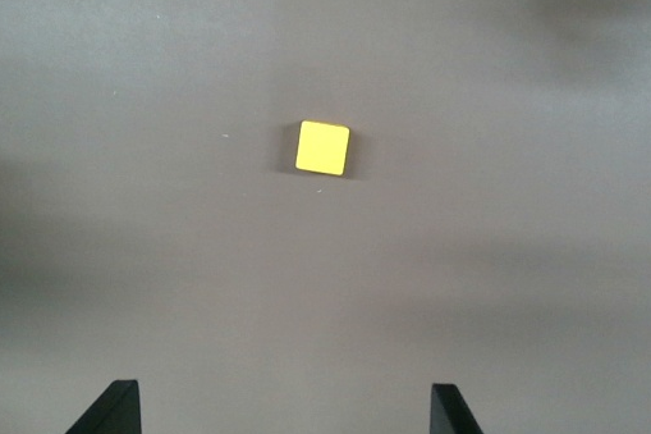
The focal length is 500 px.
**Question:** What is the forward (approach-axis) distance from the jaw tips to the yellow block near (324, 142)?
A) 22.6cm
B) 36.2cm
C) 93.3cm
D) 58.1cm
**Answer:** B

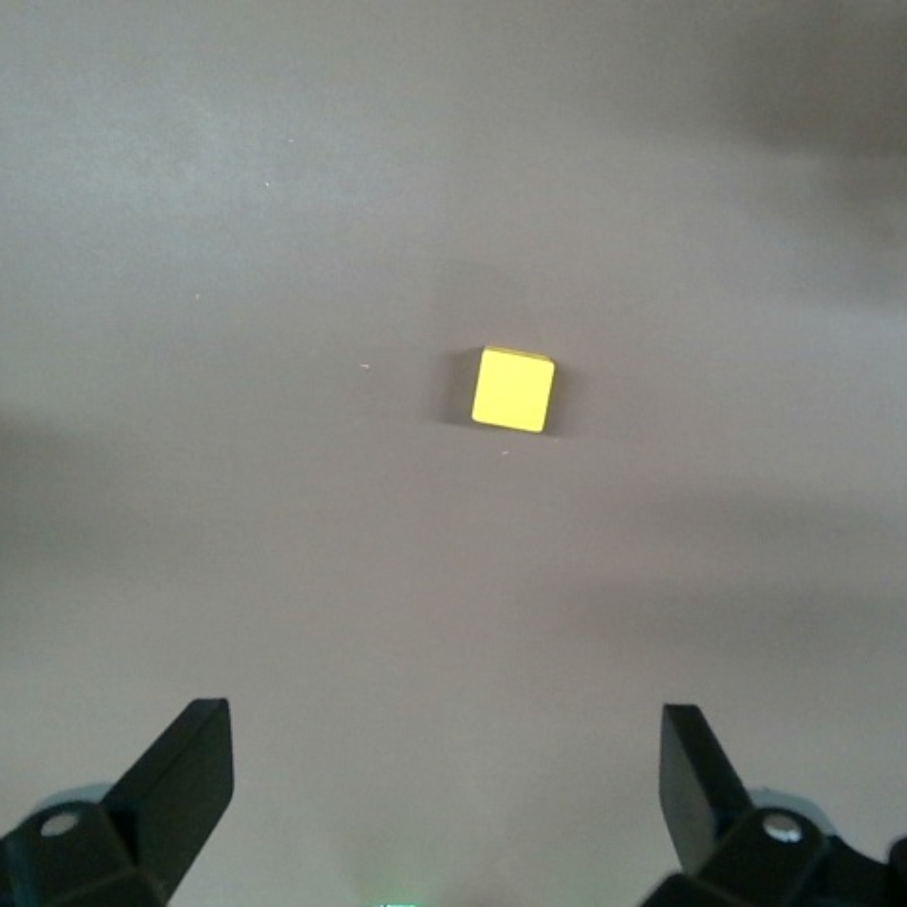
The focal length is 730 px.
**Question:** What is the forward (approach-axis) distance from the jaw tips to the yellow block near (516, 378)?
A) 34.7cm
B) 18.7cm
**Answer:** A

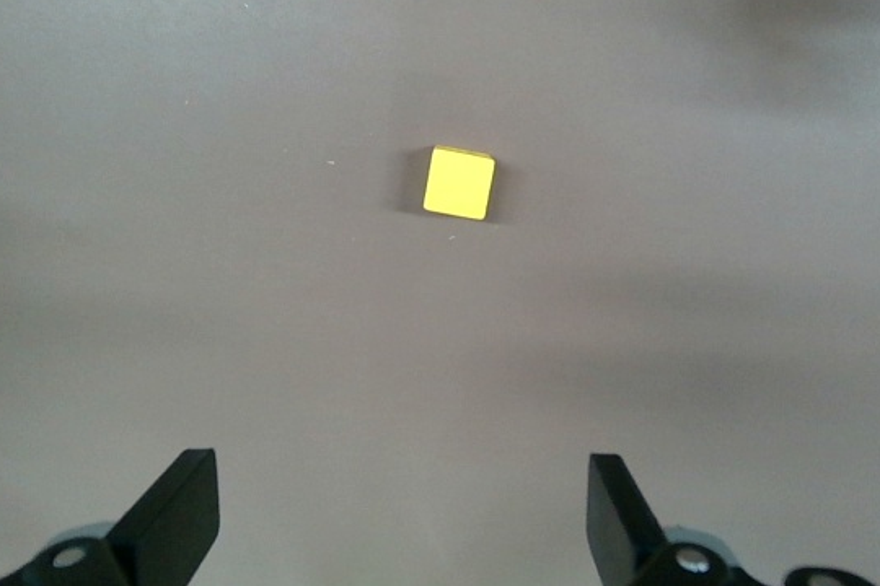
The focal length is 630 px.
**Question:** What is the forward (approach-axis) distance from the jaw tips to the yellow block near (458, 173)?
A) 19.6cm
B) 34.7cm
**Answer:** B

